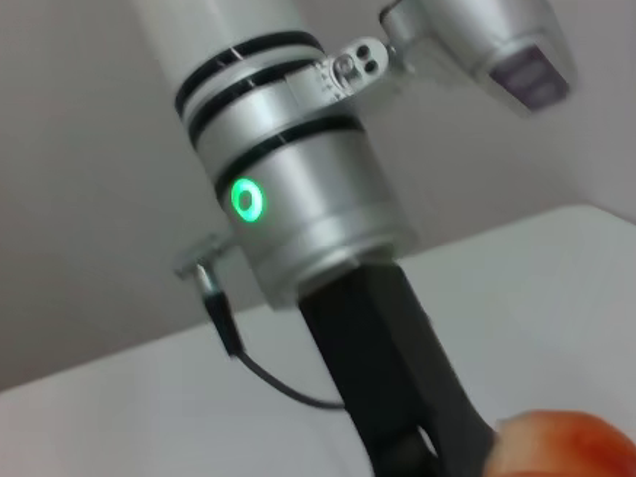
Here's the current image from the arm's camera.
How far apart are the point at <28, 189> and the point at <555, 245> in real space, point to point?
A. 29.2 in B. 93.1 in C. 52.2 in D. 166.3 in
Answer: A
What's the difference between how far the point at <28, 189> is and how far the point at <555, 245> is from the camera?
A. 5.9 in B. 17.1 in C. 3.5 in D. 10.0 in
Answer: B
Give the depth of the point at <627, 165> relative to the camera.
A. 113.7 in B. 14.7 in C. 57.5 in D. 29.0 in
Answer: D
